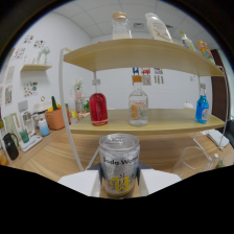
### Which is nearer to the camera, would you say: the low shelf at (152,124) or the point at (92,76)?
The low shelf at (152,124).

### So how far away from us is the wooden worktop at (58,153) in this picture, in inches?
12 inches.

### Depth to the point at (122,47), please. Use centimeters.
14 centimeters.

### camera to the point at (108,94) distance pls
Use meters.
2.00 meters.

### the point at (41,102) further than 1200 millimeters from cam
No.

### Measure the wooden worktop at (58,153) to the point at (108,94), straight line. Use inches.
72 inches.

